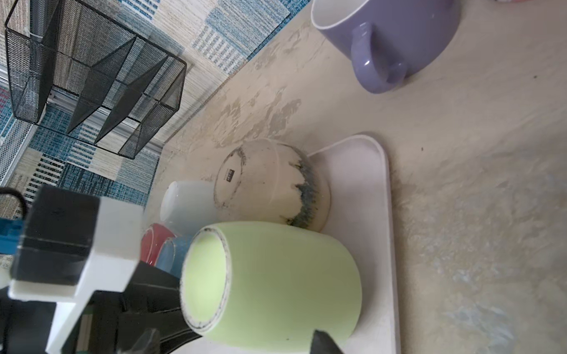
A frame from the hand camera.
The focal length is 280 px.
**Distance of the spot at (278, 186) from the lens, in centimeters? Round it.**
roughly 23 centimeters

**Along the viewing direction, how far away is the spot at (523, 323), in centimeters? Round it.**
roughly 17 centimeters

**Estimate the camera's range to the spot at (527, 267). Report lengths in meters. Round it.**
roughly 0.17 meters

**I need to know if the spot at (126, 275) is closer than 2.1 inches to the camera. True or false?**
false

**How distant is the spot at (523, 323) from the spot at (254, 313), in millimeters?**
roughly 140 millimeters

